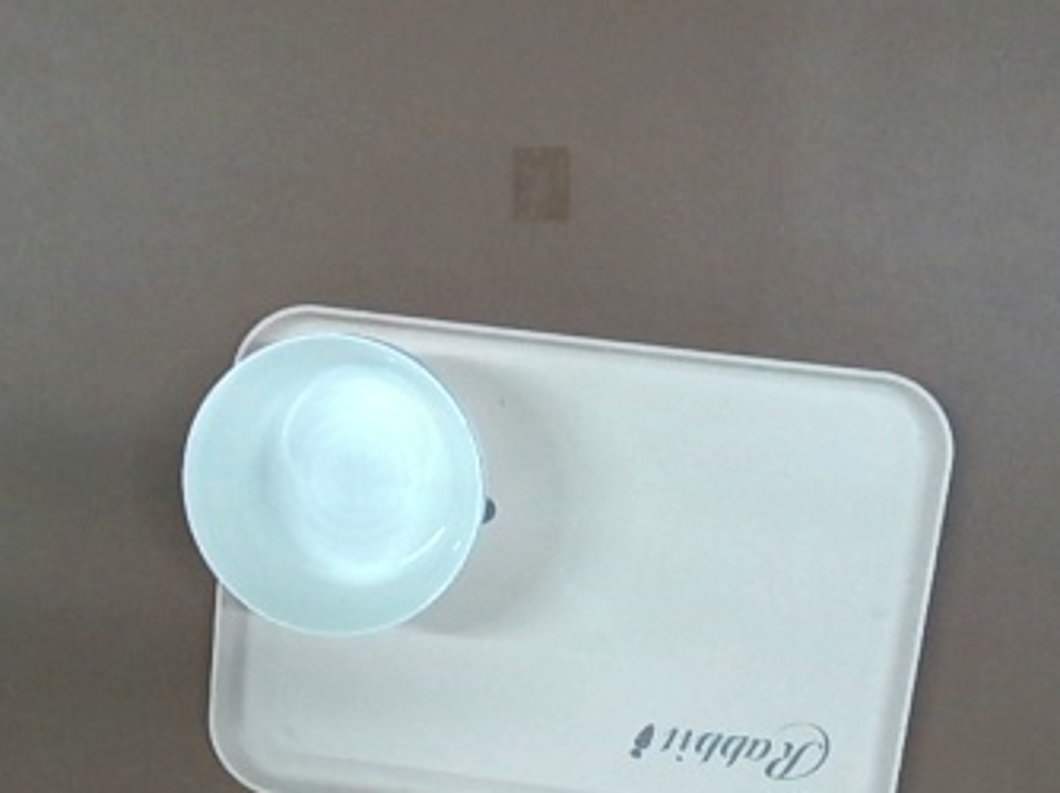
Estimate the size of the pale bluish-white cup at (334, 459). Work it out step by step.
Physical size ≈ 12.0 cm
Endpoints: (334, 334), (334, 632)
Size in the image = 632 - 334 = 298 px
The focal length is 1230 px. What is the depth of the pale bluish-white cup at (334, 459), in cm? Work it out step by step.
Distance = focal length × physical size / size in the image = 1230 × 12.0 / 298 = 49.5 cm
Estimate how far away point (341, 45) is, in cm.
51.0
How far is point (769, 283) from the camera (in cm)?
51.5
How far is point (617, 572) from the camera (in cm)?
53.8
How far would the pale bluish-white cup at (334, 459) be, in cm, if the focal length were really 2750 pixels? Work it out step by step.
Distance = focal length × physical size / size in the image = 2750 × 12.0 / 298 = 110.7 cm
